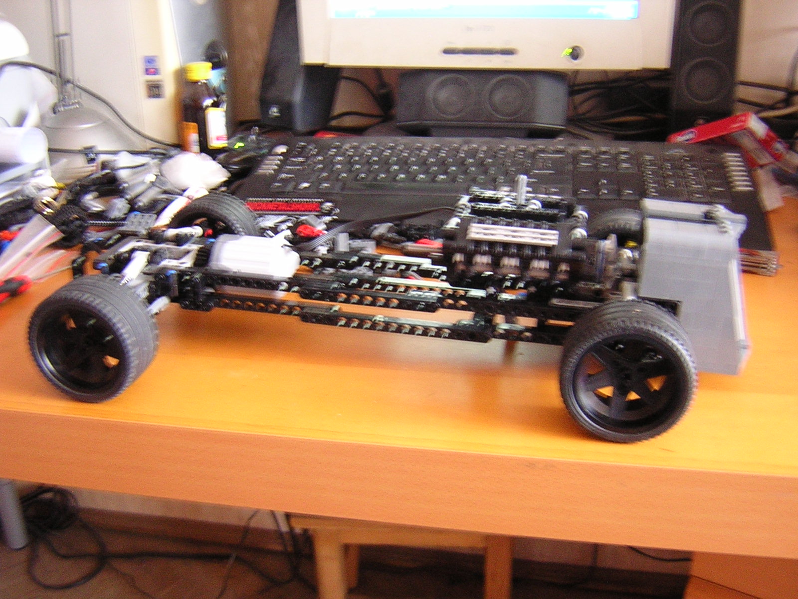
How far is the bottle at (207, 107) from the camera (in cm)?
101.3
